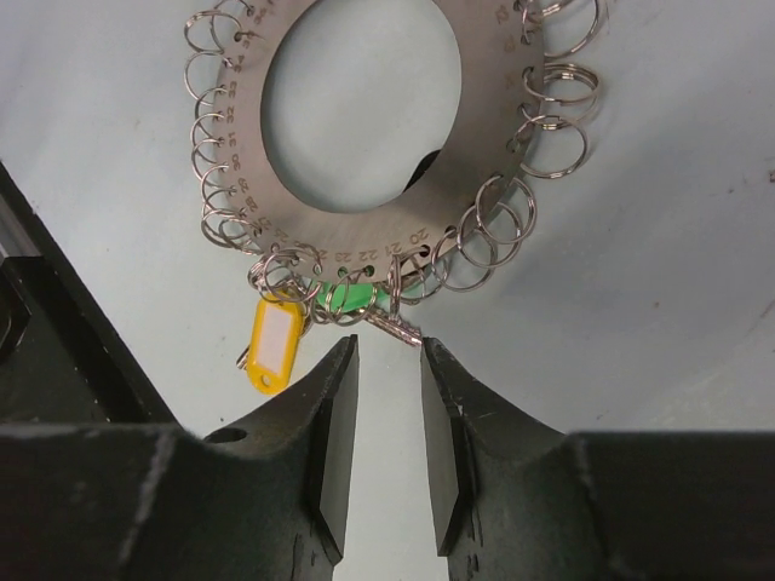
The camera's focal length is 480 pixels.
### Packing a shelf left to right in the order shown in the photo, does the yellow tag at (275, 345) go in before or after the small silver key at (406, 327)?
before

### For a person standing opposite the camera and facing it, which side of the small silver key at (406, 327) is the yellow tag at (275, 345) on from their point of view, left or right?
right

